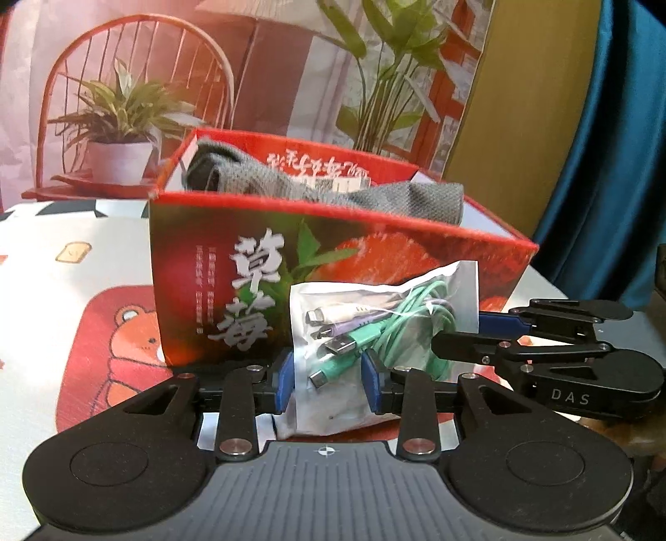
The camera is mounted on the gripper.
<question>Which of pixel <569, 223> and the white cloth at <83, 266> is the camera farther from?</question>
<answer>Pixel <569, 223>.</answer>
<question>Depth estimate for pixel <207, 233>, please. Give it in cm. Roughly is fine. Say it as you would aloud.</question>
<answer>Fifteen centimetres.</answer>
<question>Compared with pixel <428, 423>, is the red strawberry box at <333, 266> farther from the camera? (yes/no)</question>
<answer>Yes.</answer>
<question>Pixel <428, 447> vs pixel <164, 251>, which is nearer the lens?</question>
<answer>Pixel <428, 447>.</answer>
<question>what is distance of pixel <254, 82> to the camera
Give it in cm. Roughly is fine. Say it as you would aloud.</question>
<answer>Forty-seven centimetres.</answer>
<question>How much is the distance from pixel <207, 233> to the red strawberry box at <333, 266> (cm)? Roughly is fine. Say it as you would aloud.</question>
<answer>Eight centimetres.</answer>
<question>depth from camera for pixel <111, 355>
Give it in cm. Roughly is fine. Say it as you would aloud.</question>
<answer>Nineteen centimetres.</answer>
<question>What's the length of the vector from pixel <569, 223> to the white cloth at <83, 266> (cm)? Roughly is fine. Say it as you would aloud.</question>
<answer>Ninety-two centimetres.</answer>
